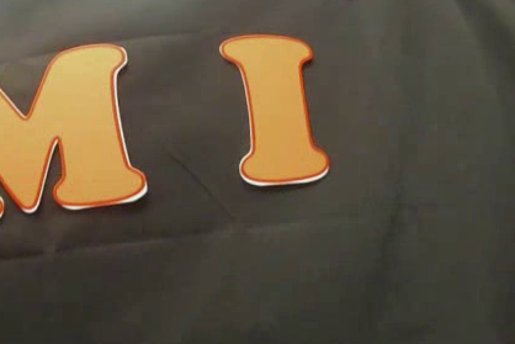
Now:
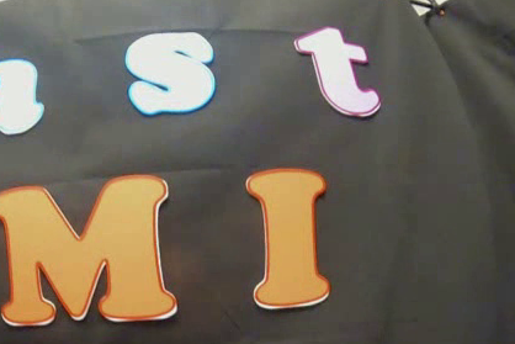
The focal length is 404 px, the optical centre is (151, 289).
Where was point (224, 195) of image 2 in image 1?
[195, 62]
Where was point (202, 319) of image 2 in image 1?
[180, 202]
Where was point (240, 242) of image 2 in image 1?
[218, 111]
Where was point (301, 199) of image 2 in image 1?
[285, 65]
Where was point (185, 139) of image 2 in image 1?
[145, 10]
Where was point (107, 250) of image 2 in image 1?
[59, 127]
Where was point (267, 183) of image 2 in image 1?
[245, 47]
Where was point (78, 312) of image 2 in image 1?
[30, 203]
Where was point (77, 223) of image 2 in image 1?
[22, 102]
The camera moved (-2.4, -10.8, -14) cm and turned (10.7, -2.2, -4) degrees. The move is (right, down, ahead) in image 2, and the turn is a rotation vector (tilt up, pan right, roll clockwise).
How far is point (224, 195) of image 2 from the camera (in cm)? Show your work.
Same point in image 1: (195, 62)
Lens distortion: too large to triangulate
Depth ≈ 82.2 cm
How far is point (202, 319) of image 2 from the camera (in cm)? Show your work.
Same point in image 1: (180, 202)
Lens distortion: too large to triangulate
Depth ≈ 82.7 cm
